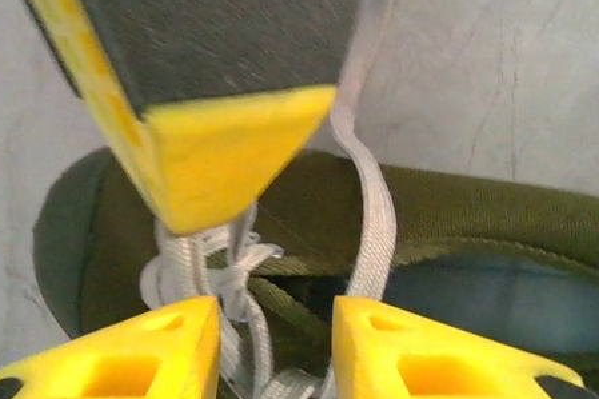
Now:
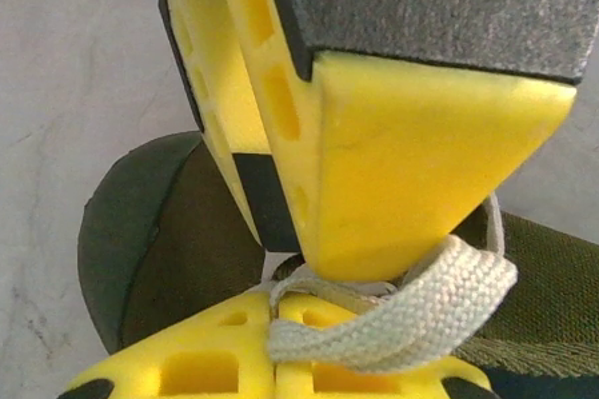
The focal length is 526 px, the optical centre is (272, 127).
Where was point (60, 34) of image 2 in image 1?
[8, 42]
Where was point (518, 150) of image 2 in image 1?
moved
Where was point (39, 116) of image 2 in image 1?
[2, 119]
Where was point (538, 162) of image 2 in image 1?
[408, 83]
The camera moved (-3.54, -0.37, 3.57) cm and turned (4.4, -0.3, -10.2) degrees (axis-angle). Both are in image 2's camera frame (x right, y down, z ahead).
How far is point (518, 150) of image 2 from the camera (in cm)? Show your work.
Match in image 1: it moved, so can't triangulate
Depth by eye ≈ 6.2 cm
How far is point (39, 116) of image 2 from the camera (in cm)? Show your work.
Match in image 1: (2, 119)
Lens distortion: small
Without the rotation = (2, 119) rotated by (-4.4, 0.3, 10.2) degrees = (8, 112)
Shift in x = 8 - 39 = -31 px
Pixels from centre = 8 - 272 = -264 px
Depth = (focal length * move right - pixels from centre * move ahead) / shift = (526 * (-3.54) - (-264) * 3.57) / (-31) = (-1862.04 - (-942.48)) / (-31) = -919.56 / (-31) = 29.7 cm
